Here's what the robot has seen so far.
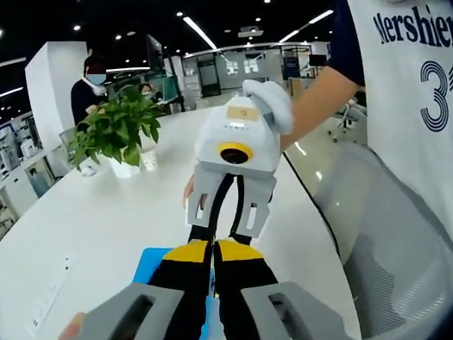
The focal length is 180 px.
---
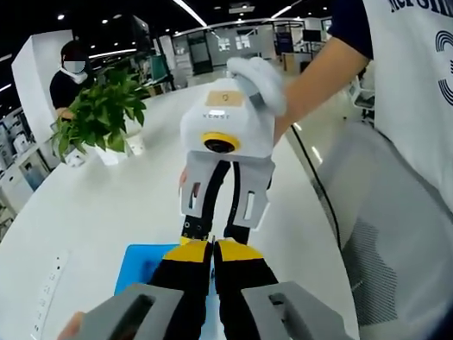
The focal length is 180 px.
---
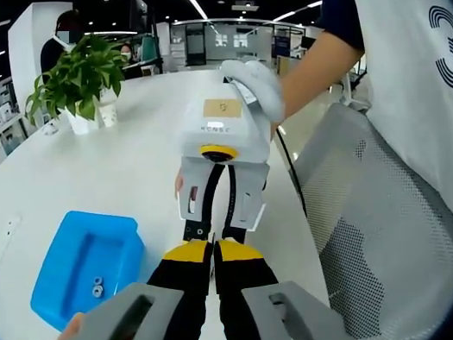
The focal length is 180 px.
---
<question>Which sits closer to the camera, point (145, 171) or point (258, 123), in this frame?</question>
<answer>Point (258, 123)</answer>
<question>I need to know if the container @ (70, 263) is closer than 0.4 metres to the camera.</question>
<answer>Yes</answer>
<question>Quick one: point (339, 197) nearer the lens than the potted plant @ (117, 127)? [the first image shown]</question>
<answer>Yes</answer>
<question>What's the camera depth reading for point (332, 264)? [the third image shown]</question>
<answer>0.211 metres</answer>
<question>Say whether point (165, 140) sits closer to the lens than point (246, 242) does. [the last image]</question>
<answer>No</answer>
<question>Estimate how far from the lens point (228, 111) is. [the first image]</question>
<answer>0.146 metres</answer>
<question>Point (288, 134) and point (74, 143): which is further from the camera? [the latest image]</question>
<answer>Point (288, 134)</answer>
